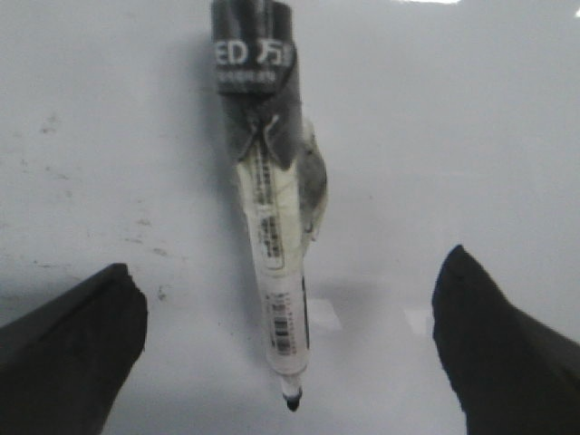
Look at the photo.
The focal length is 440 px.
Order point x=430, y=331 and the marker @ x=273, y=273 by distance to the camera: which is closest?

the marker @ x=273, y=273

